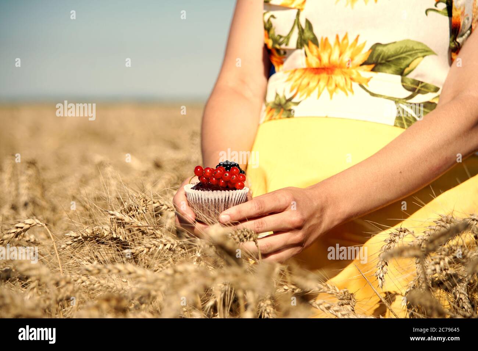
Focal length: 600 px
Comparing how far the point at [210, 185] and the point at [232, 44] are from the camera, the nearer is the point at [210, 185].
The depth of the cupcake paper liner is 68.1 centimeters.
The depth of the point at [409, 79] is 77.4 centimeters.
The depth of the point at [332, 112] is 78.8 centimeters.
